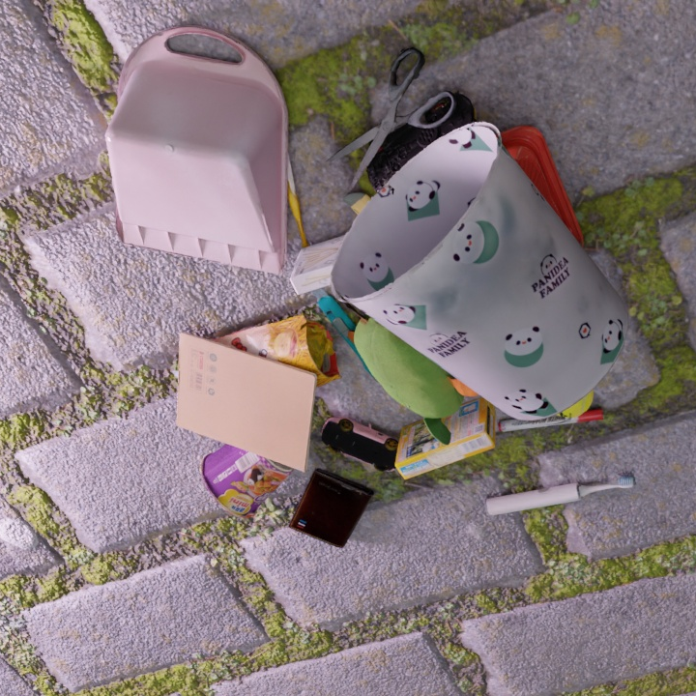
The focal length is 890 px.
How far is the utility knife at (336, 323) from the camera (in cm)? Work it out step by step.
Edges: (311, 291), (371, 374)
Physical span across the view ≈ 13.7 cm
Span in pixels = √((371 - 311)² + (374 - 291)²) = 102 px
Distance = focal length × physical span / span in pixels = 890 × 13.7 / 102 = 119.5 cm
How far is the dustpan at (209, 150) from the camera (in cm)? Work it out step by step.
Edges: (196, 26), (196, 257)
Physical span across the view ≈ 27.7 cm
Span in pixels = 257 - 26 = 231 px
Distance = focal length × physical span / span in pixels = 890 × 27.7 / 231 = 106.7 cm
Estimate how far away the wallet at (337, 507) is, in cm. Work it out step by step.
Edges: (345, 478), (317, 538)
Physical span across the view ≈ 10.2 cm
Span in pixels = √((345 - 317)² + (538 - 478)²) = 66 px
Distance = focal length × physical span / span in pixels = 890 × 10.2 / 66 = 137.5 cm
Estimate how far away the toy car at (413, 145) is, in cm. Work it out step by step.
Edges: (367, 173), (470, 100)
Physical span across the view ≈ 14.5 cm
Span in pixels = √((470 - 367)² + (173 - 100)²) = 126 px
Distance = focal length × physical span / span in pixels = 890 × 14.5 / 126 = 102.4 cm
